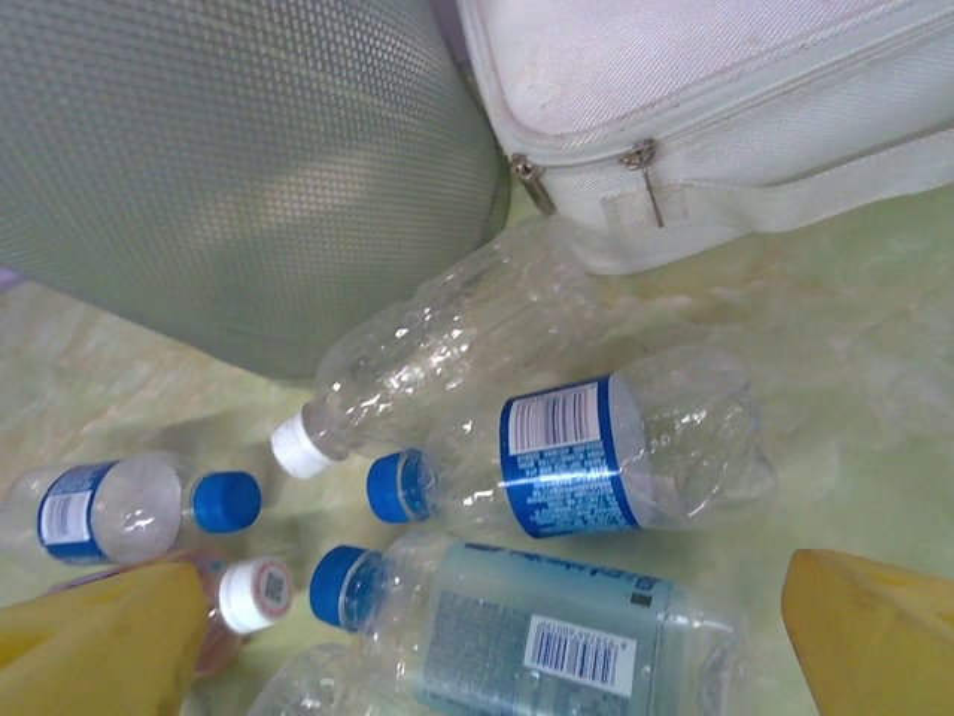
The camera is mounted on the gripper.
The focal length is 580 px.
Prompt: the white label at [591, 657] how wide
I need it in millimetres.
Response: Around 15 millimetres across.

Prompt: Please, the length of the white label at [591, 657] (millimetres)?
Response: 32 millimetres.

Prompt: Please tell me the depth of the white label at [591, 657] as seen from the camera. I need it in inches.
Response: It's roughly 6.6 inches from the lens.

